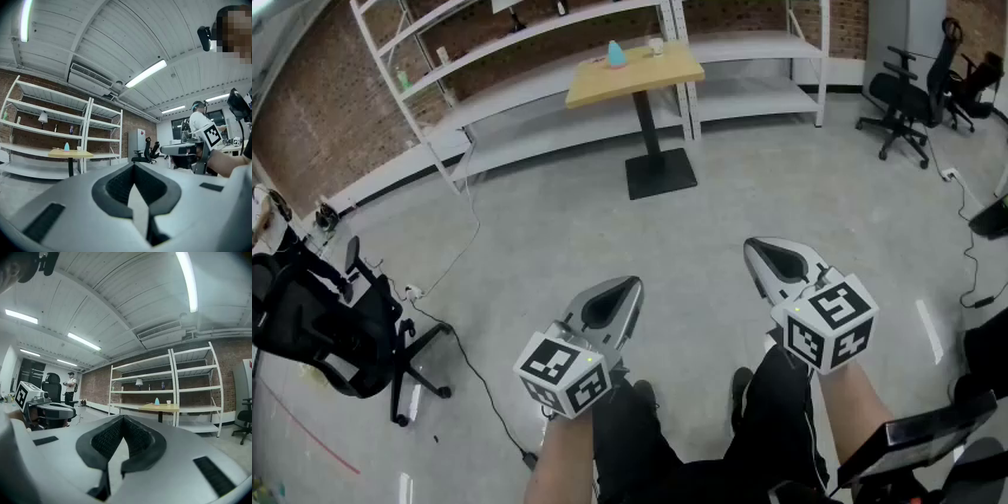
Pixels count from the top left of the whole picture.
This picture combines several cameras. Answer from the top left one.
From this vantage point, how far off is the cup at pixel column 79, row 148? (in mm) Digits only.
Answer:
1157
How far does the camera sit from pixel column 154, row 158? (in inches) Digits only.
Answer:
116.6
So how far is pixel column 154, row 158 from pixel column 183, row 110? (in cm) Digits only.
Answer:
353.5
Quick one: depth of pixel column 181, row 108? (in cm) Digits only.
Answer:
286.7
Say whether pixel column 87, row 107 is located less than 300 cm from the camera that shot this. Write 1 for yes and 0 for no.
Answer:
1
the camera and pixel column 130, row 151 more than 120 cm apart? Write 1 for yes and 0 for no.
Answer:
1
